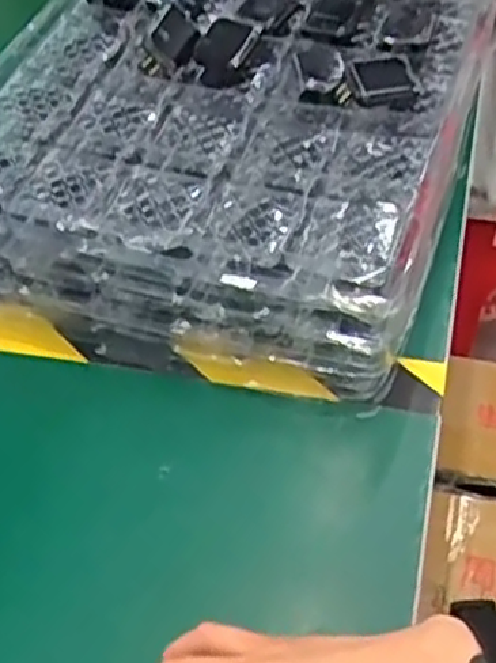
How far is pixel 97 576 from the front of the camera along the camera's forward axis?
47.2 cm

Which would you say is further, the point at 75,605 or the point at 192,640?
the point at 75,605

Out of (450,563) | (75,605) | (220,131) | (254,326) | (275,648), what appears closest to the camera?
(275,648)

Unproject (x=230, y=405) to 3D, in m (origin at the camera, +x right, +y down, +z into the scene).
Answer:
(-0.011, 0.044, 0.528)

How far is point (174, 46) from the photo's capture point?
61.7 centimetres

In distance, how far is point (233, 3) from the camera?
67.9 centimetres

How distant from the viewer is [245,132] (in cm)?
58.0

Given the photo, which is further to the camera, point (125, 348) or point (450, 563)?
point (450, 563)

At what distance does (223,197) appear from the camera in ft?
1.766

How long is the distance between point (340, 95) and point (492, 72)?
42.8cm

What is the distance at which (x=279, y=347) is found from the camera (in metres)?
0.512

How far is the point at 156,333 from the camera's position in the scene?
1.746 feet

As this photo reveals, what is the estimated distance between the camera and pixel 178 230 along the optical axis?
51.5 centimetres

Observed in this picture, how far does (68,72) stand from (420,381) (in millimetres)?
323

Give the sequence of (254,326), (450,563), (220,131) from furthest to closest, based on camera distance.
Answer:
(450,563), (220,131), (254,326)

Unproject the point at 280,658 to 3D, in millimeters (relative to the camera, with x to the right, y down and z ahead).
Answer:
(14, 142, 380)

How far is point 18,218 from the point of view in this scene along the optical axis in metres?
0.529

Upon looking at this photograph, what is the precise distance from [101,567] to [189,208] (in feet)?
0.692

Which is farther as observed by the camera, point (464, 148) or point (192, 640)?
point (464, 148)

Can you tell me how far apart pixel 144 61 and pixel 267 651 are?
1.334 feet

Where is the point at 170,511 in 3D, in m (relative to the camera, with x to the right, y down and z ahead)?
(-0.044, 0.102, 0.501)

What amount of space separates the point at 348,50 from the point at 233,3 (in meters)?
0.107

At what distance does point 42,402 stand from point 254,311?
0.143 m
